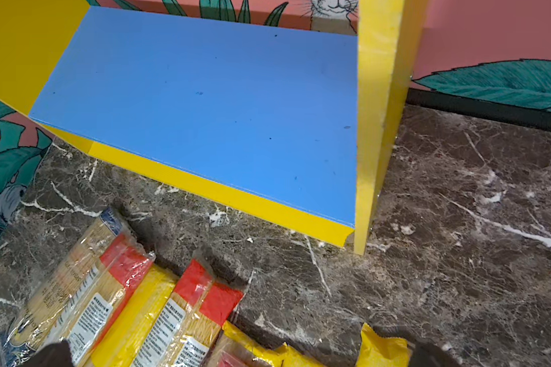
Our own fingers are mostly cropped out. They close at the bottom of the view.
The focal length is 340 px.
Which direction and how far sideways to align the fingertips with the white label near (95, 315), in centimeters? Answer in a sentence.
I need to move sideways to line up with the white label near (95, 315), and the move is 19.8 centimeters to the left.
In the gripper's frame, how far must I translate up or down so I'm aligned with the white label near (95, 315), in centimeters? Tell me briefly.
It's 29.5 centimeters down in the gripper's frame.
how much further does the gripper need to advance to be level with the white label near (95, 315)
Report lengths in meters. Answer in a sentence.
The forward offset of the white label near (95, 315) from the gripper's fingertips along the gripper's pointing direction is 0.270 meters.
